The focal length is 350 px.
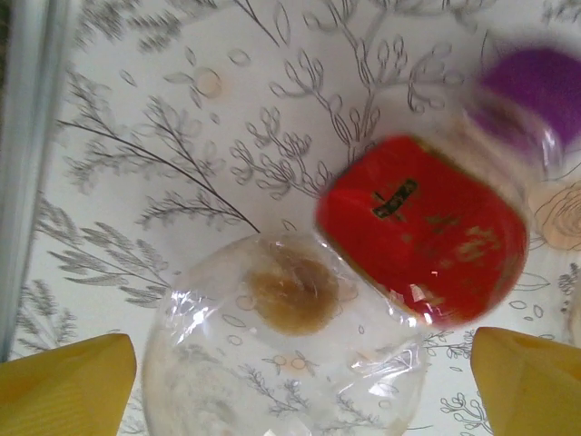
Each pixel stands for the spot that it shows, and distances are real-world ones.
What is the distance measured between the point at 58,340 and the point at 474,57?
0.708 ft

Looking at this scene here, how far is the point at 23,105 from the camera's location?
0.429 feet

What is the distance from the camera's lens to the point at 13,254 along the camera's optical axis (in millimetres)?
157

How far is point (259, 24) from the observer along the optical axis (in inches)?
4.36

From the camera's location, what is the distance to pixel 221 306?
156 millimetres

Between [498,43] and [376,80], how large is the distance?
37 mm

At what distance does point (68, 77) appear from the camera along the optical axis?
123 mm

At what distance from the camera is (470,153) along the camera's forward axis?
0.120m

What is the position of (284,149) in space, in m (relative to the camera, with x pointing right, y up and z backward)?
(-0.003, 0.025, -0.126)

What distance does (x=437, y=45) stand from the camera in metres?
0.108

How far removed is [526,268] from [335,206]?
0.080 m

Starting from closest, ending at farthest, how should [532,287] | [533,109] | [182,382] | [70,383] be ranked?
[70,383] → [533,109] → [532,287] → [182,382]

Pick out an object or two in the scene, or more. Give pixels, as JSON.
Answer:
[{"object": "red bottle", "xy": [422, 241]}, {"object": "clear bottle", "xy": [272, 309]}]

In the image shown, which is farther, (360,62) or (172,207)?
(172,207)

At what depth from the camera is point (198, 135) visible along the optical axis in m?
0.127

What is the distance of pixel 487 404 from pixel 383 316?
6.3 centimetres

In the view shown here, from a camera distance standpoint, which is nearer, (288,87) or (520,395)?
(520,395)

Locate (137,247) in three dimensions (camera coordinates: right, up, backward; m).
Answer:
(-0.066, -0.012, -0.148)
